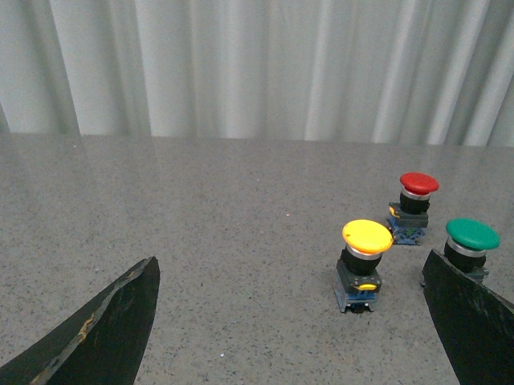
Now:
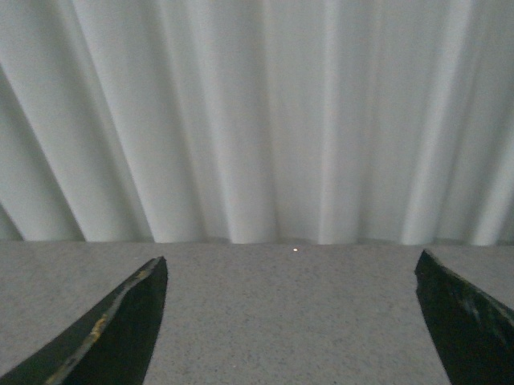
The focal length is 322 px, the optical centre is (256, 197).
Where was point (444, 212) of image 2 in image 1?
[407, 114]
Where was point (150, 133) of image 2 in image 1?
[165, 19]
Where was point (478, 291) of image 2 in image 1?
on the gripper
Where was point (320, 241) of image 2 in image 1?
[305, 138]
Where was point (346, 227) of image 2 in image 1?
[328, 124]
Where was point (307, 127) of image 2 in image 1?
[304, 24]
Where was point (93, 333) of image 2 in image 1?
on the gripper
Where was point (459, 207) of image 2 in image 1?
[418, 110]
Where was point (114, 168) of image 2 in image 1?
[121, 58]
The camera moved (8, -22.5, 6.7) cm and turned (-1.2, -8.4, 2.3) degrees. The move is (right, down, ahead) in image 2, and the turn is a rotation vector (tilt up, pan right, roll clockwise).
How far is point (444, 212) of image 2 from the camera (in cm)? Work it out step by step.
In image 1: (407, 114)
Lens distortion: small
Without the rotation = (407, 114) rotated by (1.2, 8.4, -2.3) degrees = (466, 92)
Disparity in y = 92 − 212 = -120 px
Pixels from centre = 92 − 197 = -105 px
Depth = (focal length × move down − pixels from centre × move ahead) ÷ disparity = (322 × (-22.5) − (-105) × 6.7) ÷ (-120) = (-7245 − (-703.5)) ÷ (-120) = -6541.5 ÷ (-120) = 54.5 cm
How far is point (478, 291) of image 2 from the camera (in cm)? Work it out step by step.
In image 1: it moves with the camera, so can't triangulate
Estimated depth ≈ 8.1 cm
